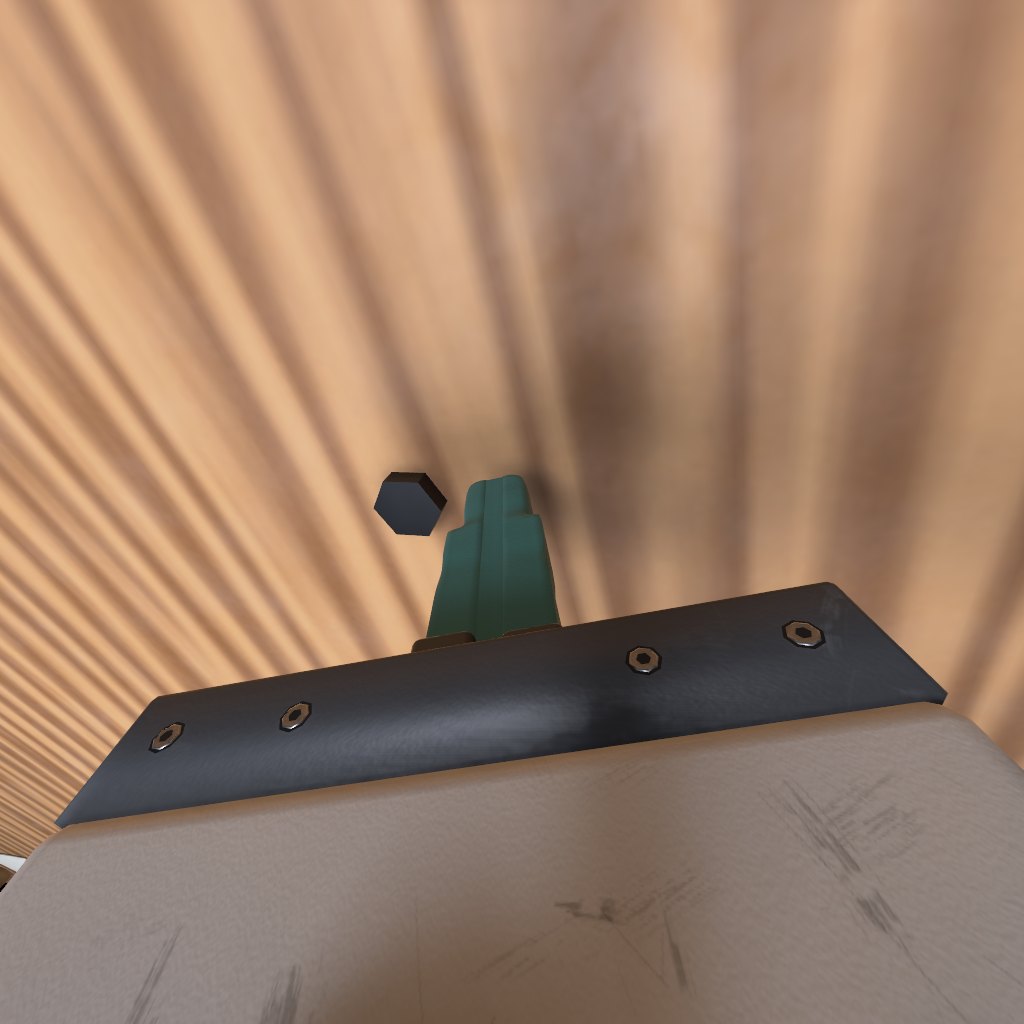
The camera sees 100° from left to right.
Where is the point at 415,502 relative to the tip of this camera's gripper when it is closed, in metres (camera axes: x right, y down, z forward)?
(-0.038, 0.000, 0.031)

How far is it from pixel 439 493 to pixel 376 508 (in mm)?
29

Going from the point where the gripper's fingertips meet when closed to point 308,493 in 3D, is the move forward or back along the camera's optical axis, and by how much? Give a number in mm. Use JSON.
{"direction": "forward", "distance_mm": 53}

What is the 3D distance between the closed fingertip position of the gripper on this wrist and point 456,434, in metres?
0.04

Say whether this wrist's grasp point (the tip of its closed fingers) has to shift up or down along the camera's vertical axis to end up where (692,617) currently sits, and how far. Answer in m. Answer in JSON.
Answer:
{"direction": "down", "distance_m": 0.019}

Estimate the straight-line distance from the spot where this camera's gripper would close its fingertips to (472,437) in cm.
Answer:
3.6

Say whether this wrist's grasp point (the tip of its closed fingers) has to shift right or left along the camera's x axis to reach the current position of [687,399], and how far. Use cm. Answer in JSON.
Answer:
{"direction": "right", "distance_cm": 6.6}

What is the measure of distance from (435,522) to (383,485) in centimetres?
2.7

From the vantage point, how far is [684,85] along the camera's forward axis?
4.26 inches

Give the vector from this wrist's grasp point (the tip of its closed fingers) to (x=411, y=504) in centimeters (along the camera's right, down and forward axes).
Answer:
(-4.0, 0.0, 3.2)

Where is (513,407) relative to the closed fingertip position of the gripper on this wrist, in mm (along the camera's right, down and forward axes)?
(4, -36, 10)

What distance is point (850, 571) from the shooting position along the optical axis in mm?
174

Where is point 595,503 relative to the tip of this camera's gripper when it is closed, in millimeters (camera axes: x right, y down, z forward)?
(39, 0, 26)

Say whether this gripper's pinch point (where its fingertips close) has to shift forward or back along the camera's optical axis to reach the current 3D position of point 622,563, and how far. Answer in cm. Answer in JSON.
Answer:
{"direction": "forward", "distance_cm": 4.0}

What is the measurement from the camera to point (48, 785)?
0.56 metres

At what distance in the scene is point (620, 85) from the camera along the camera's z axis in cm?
11.0

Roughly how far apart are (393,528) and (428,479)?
0.03 meters

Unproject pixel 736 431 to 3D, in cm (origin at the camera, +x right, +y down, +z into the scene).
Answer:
(8.0, -2.9, 15.2)

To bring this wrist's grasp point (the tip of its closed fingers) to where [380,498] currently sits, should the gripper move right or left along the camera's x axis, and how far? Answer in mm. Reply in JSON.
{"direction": "left", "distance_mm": 54}

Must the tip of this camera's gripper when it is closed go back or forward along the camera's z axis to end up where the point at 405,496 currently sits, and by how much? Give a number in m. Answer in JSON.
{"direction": "forward", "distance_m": 0.030}
